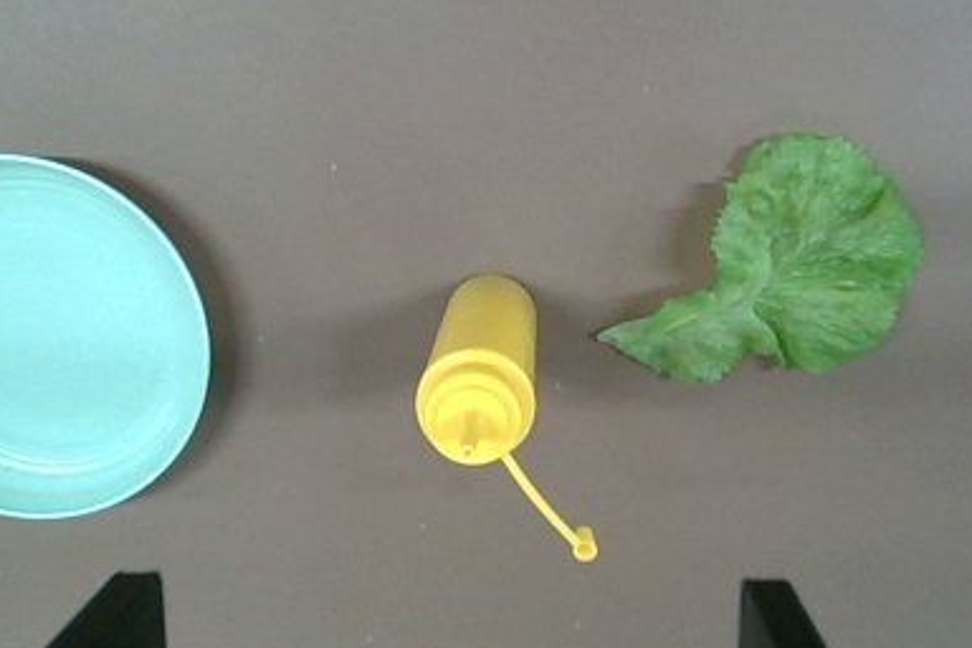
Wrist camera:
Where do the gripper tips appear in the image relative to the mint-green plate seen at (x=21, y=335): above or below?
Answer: below
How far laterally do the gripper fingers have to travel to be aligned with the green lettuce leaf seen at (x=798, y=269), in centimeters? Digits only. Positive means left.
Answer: -15.4
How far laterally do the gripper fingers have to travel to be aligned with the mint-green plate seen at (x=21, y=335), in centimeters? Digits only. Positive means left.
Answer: 25.6
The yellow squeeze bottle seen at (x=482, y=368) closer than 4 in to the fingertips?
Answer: no
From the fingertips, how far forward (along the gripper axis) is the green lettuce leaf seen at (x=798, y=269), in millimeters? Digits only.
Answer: 339
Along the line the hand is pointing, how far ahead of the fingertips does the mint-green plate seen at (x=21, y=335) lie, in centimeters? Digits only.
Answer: 36.1
